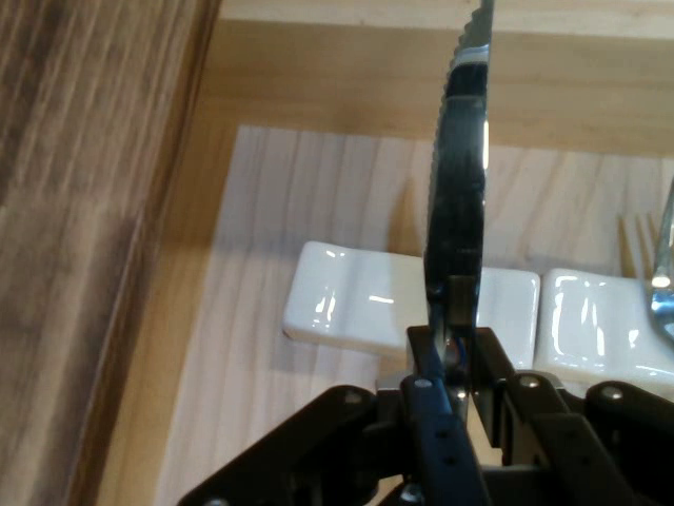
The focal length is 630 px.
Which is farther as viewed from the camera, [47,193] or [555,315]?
[555,315]

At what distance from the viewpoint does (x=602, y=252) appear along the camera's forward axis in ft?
0.959

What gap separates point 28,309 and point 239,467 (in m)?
0.128

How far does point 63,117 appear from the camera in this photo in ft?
0.731

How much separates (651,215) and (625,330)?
6.2 cm

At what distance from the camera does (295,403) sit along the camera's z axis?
0.981 feet

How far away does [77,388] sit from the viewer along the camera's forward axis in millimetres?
195

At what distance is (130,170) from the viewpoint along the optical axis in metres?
0.213

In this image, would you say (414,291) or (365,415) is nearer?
(365,415)

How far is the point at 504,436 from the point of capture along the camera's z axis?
0.140 meters

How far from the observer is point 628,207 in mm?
296

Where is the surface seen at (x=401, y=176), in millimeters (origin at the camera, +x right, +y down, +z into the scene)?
(32, -38, 322)

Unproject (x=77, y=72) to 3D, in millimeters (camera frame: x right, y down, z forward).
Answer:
(-92, -64, 227)

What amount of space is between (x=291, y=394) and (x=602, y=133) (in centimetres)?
18.5

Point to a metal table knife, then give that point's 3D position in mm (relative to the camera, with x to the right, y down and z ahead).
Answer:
(459, 191), at (30, -15, 158)

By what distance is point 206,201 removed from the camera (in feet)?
1.102
